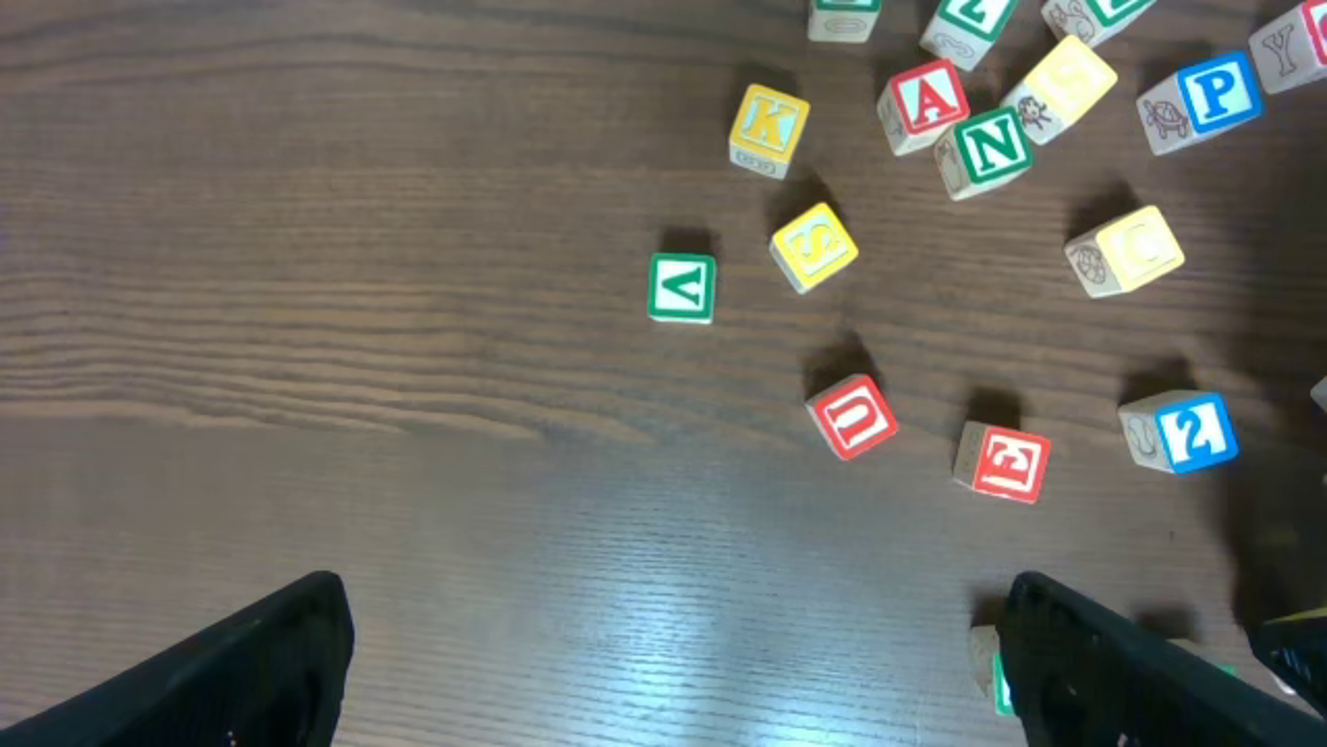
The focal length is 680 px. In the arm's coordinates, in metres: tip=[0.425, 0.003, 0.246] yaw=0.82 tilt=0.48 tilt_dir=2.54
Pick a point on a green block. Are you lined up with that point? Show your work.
Green block: at (685, 272)
Spot straight below the gripper: (705, 450)
Error right in the picture ≈ -0.010 m
Error up in the picture ≈ 0.087 m
Picture right, in the arm's axes = (cos(yaw), sin(yaw)) = (cos(0.82), sin(0.82)) = (0.682, 0.731)
Picture up, in the arm's axes = (-sin(yaw), cos(yaw)) = (-0.731, 0.682)
Move = error right × picture right + error up × picture up = -0.010 × (0.682, 0.731) + 0.087 × (-0.731, 0.682) = (-0.070, 0.052) m
Goal = tip + move = (0.425, 0.003) + (-0.070, 0.052) = (0.355, 0.055) m
Length of the move = √((-0.070)² + 0.052²) = 0.087 m
Lined up (within 0.02 m)? 0.087 ≥ 0.02, so no
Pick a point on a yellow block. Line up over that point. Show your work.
Yellow block: at (1070, 79)
Spot straight below the gripper: (705, 450)
Error right in the picture ≈ 0.164 m
Error up in the picture ≈ 0.172 m
Picture right, in the arm's axes = (cos(yaw), sin(yaw)) = (cos(0.82), sin(0.82)) = (0.682, 0.731)
Picture up, in the arm's axes = (-sin(yaw), cos(yaw)) = (-0.731, 0.682)
Move = error right × picture right + error up × picture up = 0.164 × (0.682, 0.731) + 0.172 × (-0.731, 0.682) = (-0.014, 0.237) m
Goal = tip + move = (0.425, 0.003) + (-0.014, 0.237) = (0.411, 0.240) m
Length of the move = √((-0.014)² + 0.237²) = 0.237 m
Lined up before the move (within 0.02 m)? 0.237 ≥ 0.02, so no
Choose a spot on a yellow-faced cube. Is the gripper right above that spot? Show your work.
Yellow-faced cube: at (772, 115)
Spot straight below the gripper: (705, 450)
Error right in the picture ≈ 0.031 m
Error up in the picture ≈ 0.159 m
Picture right, in the arm's axes = (cos(yaw), sin(yaw)) = (cos(0.82), sin(0.82)) = (0.682, 0.731)
Picture up, in the arm's axes = (-sin(yaw), cos(yaw)) = (-0.731, 0.682)
Move = error right × picture right + error up × picture up = 0.031 × (0.682, 0.731) + 0.159 × (-0.731, 0.682) = (-0.095, 0.131) m
Goal = tip + move = (0.425, 0.003) + (-0.095, 0.131) = (0.330, 0.134) m
Length of the move = √((-0.095)² + 0.131²) = 0.162 m
Lined up (within 0.02 m)? 0.162 ≥ 0.02, so no
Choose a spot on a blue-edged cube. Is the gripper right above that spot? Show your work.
Blue-edged cube: at (1182, 438)
Spot straight below the gripper: (705, 450)
Error right in the picture ≈ 0.214 m
Error up in the picture ≈ 0.011 m
Picture right, in the arm's axes = (cos(yaw), sin(yaw)) = (cos(0.82), sin(0.82)) = (0.682, 0.731)
Picture up, in the arm's axes = (-sin(yaw), cos(yaw)) = (-0.731, 0.682)
Move = error right × picture right + error up × picture up = 0.214 × (0.682, 0.731) + 0.011 × (-0.731, 0.682) = (0.138, 0.164) m
Goal = tip + move = (0.425, 0.003) + (0.138, 0.164) = (0.563, 0.167) m
Length of the move = √(0.138² + 0.164²) = 0.214 m
Lined up (within 0.02 m)? 0.214 ≥ 0.02, so no
